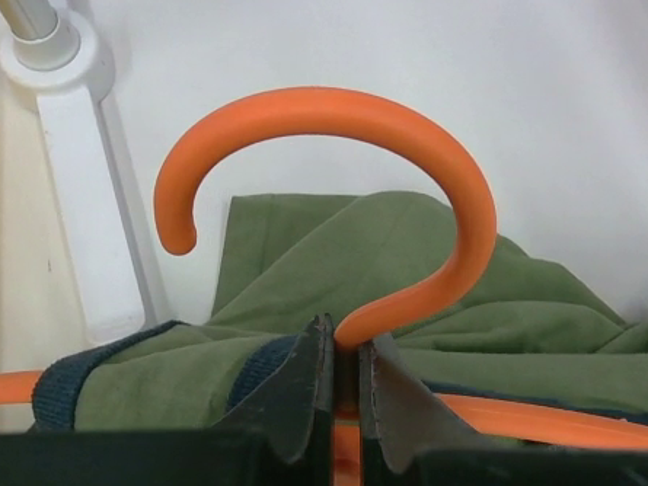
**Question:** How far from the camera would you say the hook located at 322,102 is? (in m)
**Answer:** 0.078 m

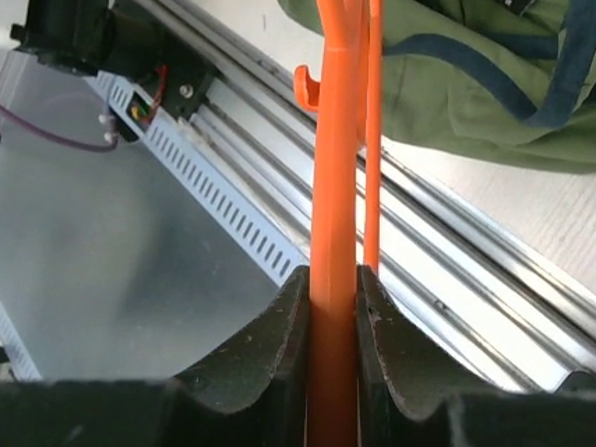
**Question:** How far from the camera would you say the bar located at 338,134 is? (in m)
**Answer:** 0.128 m

